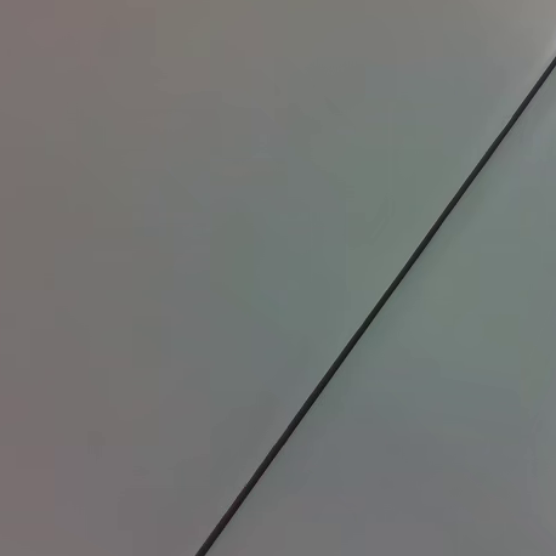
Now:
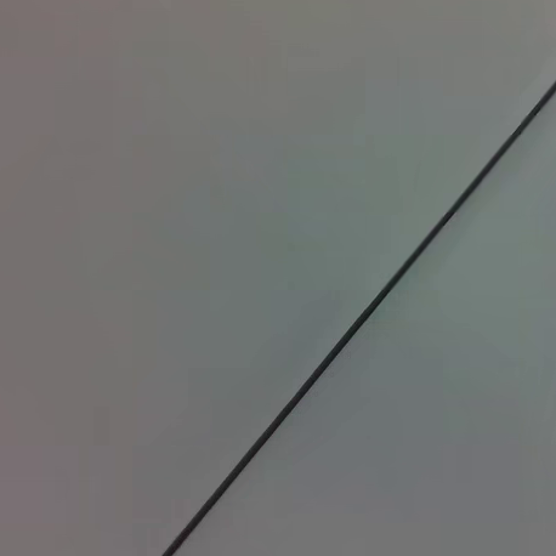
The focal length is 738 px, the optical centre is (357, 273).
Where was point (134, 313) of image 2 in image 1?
[91, 398]
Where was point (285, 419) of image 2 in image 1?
[249, 493]
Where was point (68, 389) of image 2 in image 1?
[27, 480]
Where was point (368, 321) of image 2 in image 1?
[327, 387]
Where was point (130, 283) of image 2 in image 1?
[86, 367]
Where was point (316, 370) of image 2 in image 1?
[277, 442]
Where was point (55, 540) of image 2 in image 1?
out of view
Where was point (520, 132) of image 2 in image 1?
[463, 192]
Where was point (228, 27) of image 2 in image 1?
[174, 107]
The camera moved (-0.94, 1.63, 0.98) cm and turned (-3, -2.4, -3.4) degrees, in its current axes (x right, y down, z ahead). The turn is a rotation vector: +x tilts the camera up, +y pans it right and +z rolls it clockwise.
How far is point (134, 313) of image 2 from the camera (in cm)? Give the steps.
Match in image 1: (91, 398)
Lens distortion: small
Corrected for the turn = (91, 398) rotated by (3, 2.4, 3.4) degrees = (121, 342)
Parallax in y = 342 - 313 = 29 px
Pixels from centre = 342 - 273 = 69 px
Depth = (focal length × move down - pixels from centre × move ahead) / parallax = (738 × 1.63 - 69 × 0.98) / 29 = (1202.94 - 67.62) / 29 = 1135.32 / 29 = 39.1 cm
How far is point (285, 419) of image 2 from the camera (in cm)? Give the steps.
Match in image 1: (249, 493)
Lens distortion: small
Corrected for the turn = (249, 493) rotated by (3, 2.4, 3.4) degrees = (270, 445)
Parallax in y = 445 - 419 = 26 px
Pixels from centre = 445 - 273 = 172 px
Depth = (focal length × move down - pixels from centre × move ahead) / parallax = (738 × 1.63 - 172 × 0.98) / 26 = (1202.94 - 168.56) / 26 = 1034.38 / 26 = 39.8 cm
